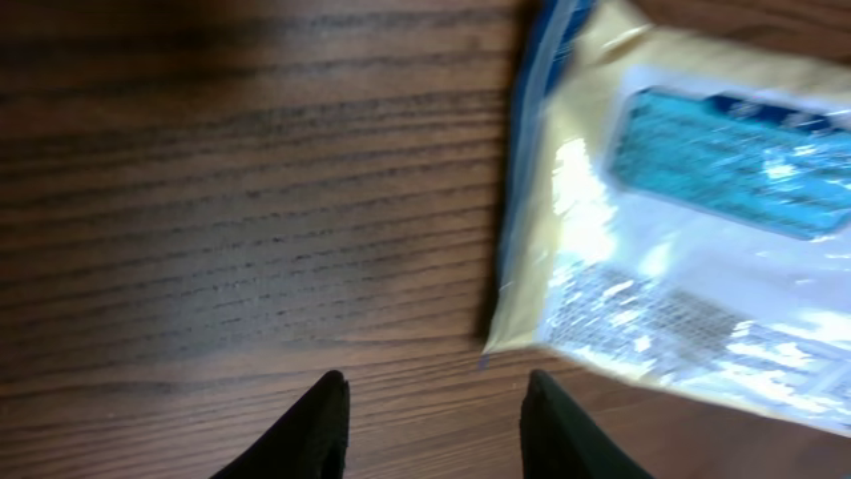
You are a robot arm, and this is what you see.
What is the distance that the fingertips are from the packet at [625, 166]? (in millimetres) 97 mm
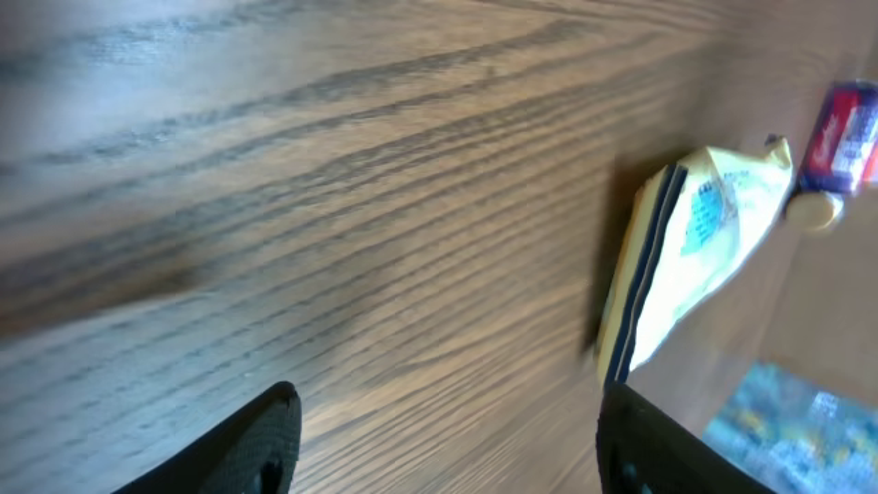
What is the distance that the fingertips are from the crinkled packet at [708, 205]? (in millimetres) 224 mm
